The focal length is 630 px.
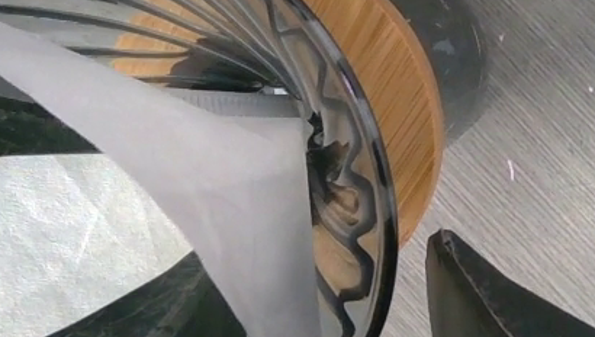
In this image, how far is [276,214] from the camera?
4.54 inches

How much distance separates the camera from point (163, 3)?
12.7cm

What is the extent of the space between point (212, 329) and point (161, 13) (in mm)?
66

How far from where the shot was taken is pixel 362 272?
11.5 centimetres

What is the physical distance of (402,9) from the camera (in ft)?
0.94

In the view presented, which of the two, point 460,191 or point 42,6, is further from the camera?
point 460,191

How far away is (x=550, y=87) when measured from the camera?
271 millimetres

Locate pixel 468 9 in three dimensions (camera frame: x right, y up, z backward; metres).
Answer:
(0.077, 0.071, -0.276)

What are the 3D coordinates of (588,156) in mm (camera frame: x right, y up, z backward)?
(131, 6, -272)

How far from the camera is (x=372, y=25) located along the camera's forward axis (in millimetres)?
152

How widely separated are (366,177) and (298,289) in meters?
0.03

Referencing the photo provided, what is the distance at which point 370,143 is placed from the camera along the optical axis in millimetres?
104

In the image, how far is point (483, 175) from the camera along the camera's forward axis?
29.4 centimetres

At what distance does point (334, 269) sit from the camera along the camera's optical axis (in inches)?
4.81

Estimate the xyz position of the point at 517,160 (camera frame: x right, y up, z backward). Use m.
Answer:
(0.103, 0.004, -0.286)

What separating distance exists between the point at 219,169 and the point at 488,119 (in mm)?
207

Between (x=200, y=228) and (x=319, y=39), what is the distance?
0.116 ft

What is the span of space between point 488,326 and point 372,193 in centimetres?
3.2

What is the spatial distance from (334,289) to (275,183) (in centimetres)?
2.4
